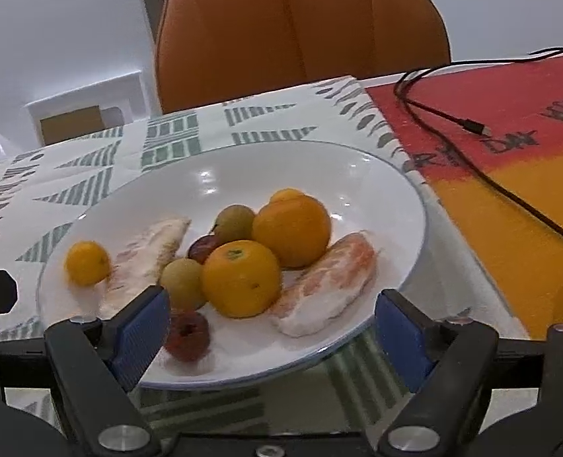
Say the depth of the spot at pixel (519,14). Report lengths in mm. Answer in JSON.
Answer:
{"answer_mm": 927}
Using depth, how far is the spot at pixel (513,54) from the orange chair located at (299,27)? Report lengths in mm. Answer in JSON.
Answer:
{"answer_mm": 574}
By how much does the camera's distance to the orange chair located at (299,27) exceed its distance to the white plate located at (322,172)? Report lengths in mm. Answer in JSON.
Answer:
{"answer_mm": 463}
